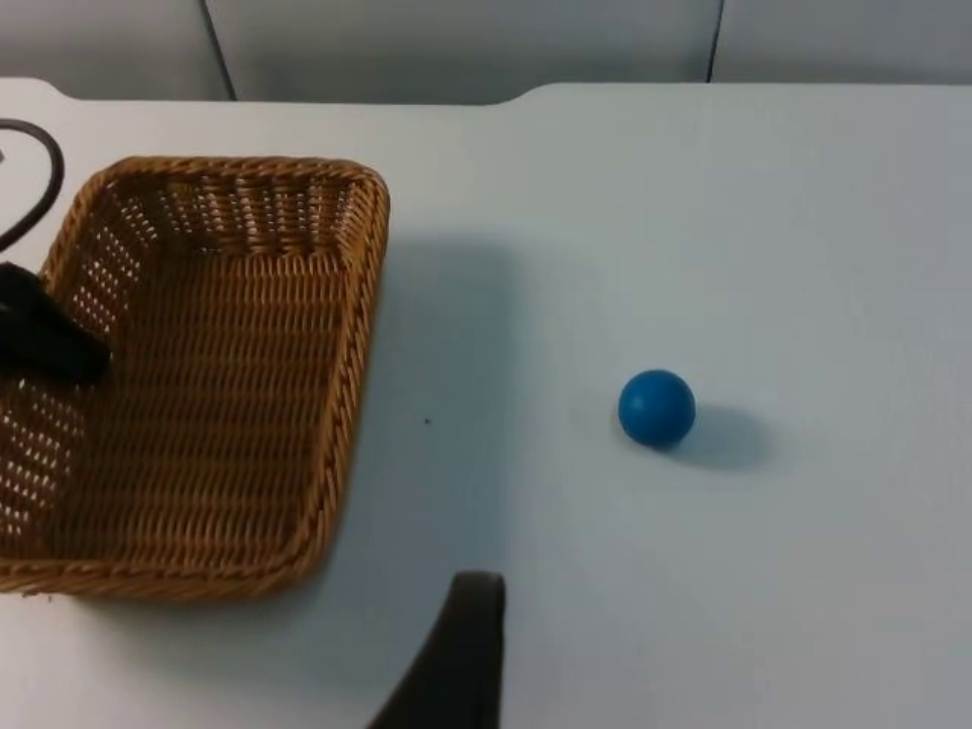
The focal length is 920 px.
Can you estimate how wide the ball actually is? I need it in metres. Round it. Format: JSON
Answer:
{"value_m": 0.04}
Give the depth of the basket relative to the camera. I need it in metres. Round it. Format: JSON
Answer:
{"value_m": 0.50}
